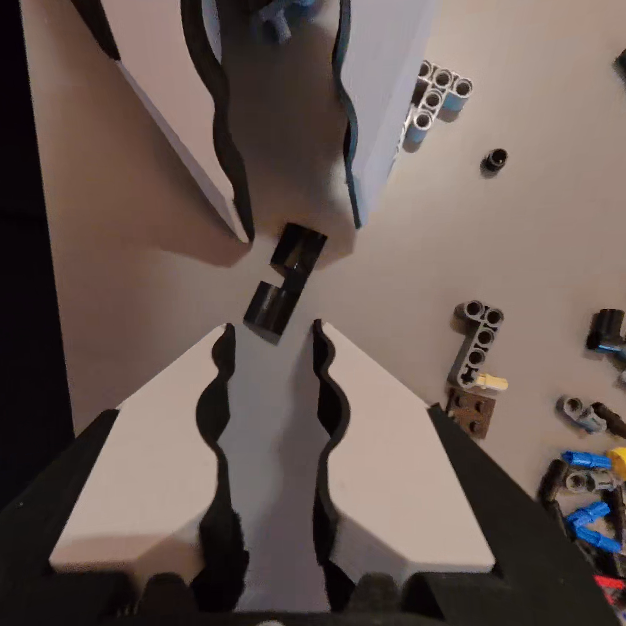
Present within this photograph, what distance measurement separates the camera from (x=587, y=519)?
15.3 cm

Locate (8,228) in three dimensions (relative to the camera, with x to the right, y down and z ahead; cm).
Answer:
(-17.3, -4.6, 22.1)

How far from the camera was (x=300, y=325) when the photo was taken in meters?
0.16

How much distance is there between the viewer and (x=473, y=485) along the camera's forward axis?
7.5 centimetres

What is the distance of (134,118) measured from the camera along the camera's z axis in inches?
6.30

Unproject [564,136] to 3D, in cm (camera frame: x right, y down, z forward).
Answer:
(9.2, -6.3, 17.3)

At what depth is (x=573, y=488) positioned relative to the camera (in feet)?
0.51

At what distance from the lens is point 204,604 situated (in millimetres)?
141

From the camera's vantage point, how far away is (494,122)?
0.563ft

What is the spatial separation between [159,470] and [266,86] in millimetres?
148

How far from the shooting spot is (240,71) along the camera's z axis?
0.17 m

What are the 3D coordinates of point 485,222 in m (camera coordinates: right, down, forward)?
(0.064, -0.032, 0.168)

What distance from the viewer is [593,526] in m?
0.16
